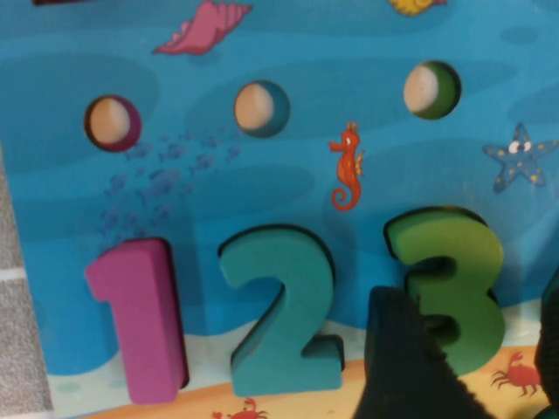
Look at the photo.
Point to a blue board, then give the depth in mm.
(261, 174), 120 mm
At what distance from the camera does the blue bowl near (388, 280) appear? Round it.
Not in view.
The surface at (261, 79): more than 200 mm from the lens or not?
No.
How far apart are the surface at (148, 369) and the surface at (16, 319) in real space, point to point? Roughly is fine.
About 40 mm.
